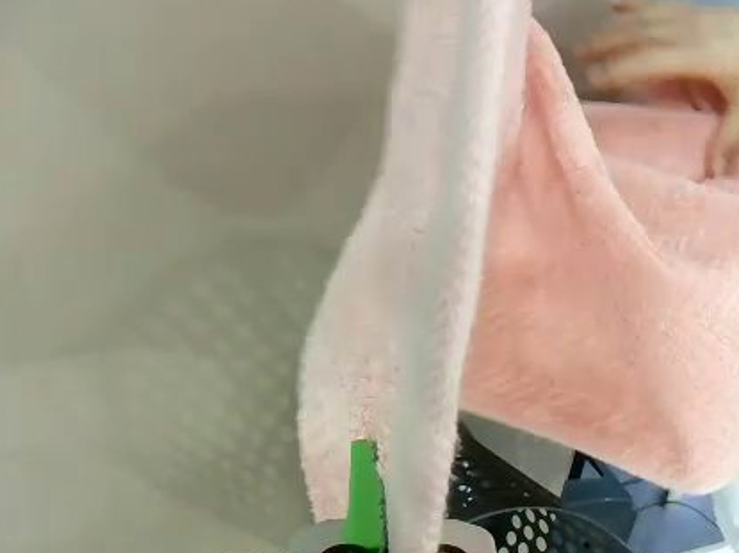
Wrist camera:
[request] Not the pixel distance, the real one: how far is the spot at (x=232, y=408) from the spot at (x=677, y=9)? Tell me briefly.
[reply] Roughly 500 mm in a straight line.
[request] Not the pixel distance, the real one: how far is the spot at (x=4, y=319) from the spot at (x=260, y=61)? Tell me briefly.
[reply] Roughly 292 mm in a straight line.
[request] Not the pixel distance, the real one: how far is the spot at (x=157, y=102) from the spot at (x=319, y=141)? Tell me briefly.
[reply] Roughly 132 mm in a straight line.
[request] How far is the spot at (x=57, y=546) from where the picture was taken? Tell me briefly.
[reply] Close to 516 mm.
